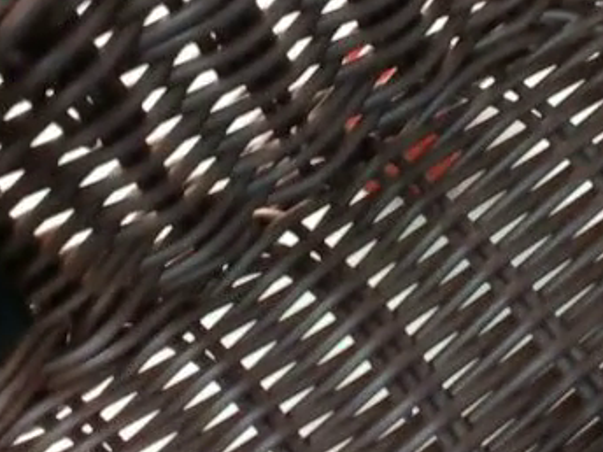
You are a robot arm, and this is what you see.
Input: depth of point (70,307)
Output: about 20.3cm
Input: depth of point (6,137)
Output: about 17.1cm
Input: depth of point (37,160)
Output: about 17.6cm
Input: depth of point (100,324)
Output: about 21.6cm
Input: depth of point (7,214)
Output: about 17.8cm
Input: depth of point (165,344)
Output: about 23.1cm
